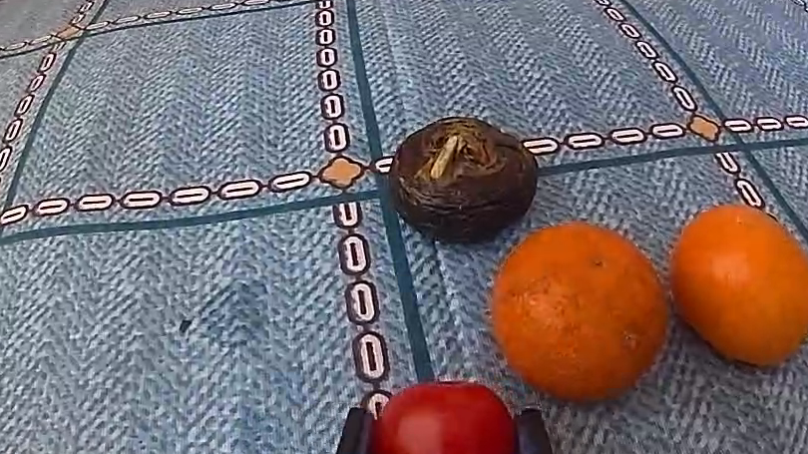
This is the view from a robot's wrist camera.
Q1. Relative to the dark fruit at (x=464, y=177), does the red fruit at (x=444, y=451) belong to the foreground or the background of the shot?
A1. the foreground

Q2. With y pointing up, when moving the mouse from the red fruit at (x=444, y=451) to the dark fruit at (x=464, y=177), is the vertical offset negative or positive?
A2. positive

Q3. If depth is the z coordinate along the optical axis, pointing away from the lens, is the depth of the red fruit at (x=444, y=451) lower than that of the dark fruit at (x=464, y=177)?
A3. yes

